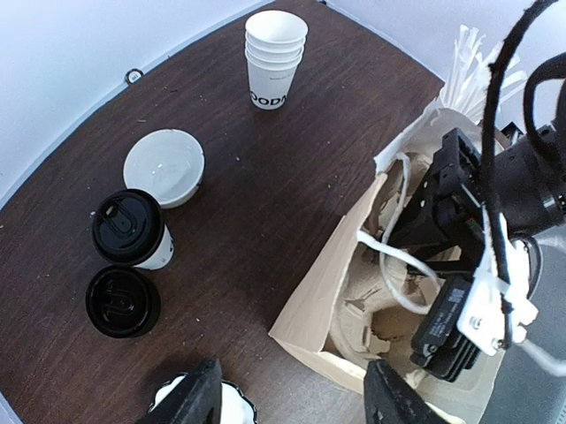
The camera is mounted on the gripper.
Give the straight-line distance between the black lid at x=128, y=225 and the tool tip.
Answer: 265 mm
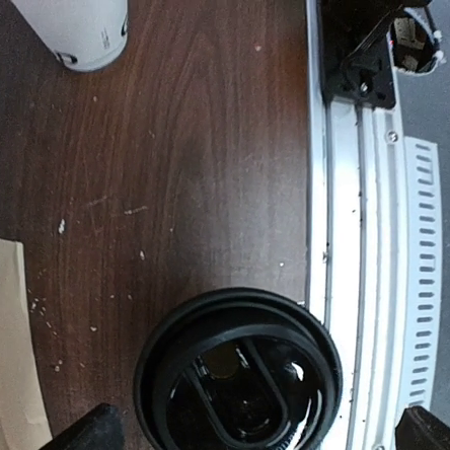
Give the straight-line distance between the unlidded white cup and the tool tip.
Answer: 241 mm
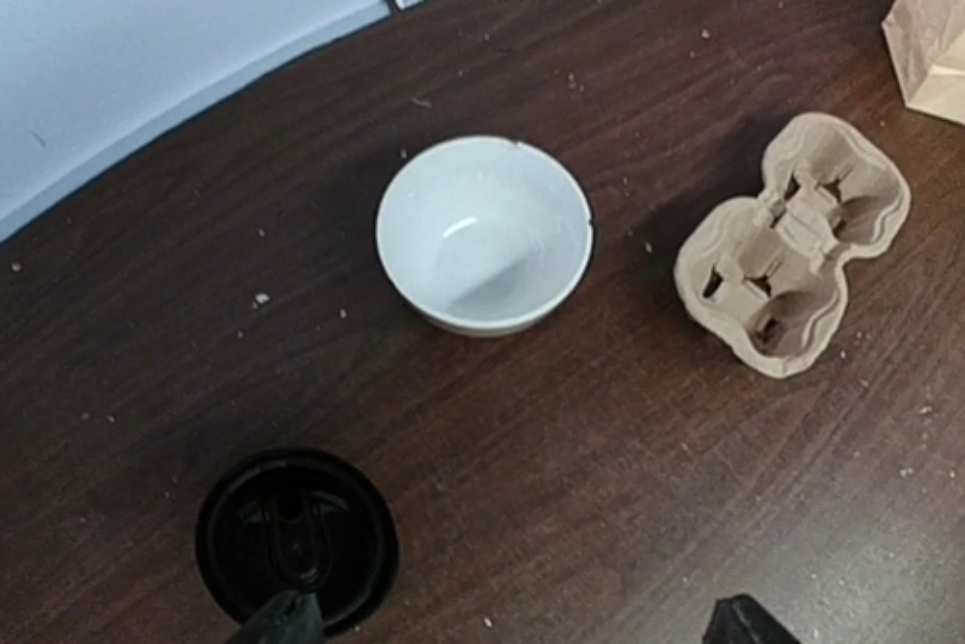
Give the straight-line distance between the white bowl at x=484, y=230 and the tool tip.
Answer: 318 mm
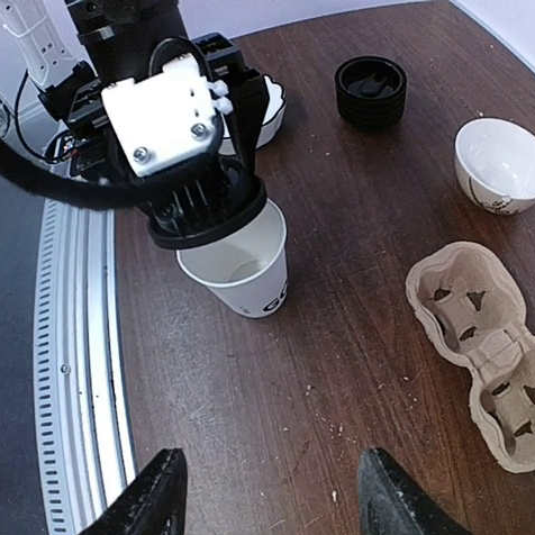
Give the straight-line distance between the white bowl at x=502, y=163 and the tool tip.
Answer: 435 mm
